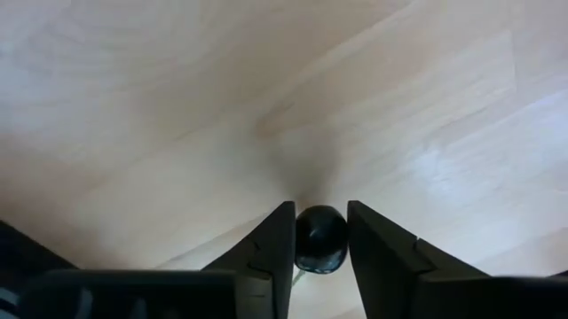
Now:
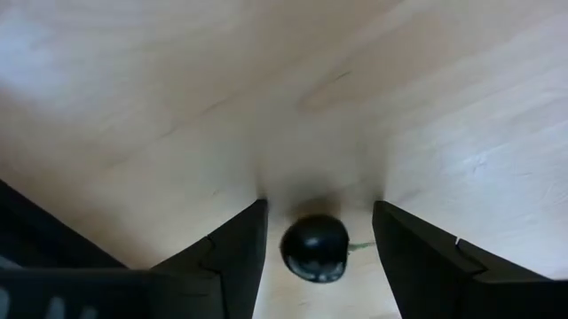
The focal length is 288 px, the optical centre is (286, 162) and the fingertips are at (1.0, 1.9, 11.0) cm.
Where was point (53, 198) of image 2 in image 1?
[36, 221]
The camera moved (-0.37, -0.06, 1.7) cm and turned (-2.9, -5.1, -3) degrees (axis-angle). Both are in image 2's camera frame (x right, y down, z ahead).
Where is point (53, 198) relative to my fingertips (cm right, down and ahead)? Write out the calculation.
Same point in image 1: (36, 221)
Lens distortion: small
Corrected for the turn = (36, 221) rotated by (2.9, 5.1, 3) degrees = (77, 191)
Disparity in x = 77 - 53 = 24 px
Pixels from centre = 77 - 286 = -209 px
Depth = (focal length · move right - pixels from centre · move ahead) / disparity = (288 · (-0.37) - (-209) · 1.7) / 24 = (-106.56 - (-355.3)) / 24 = 248.74 / 24 = 10.4 cm
Right of the camera = (x - centre x) · depth / focal length = (53 - 286) · 10.4 / 288 = -8.4 cm
Down from the camera = (y - centre y) · depth / focal length = (198 - 162) · 10.4 / 288 = 1.3 cm
Offset = (right, down, depth) - fingertips = (-8.4, 1.3, 10.4) - (1.0, 1.9, 11.0) = (-9.4, -0.6, -0.6) cm
Would closing now pinch that exact spot? no
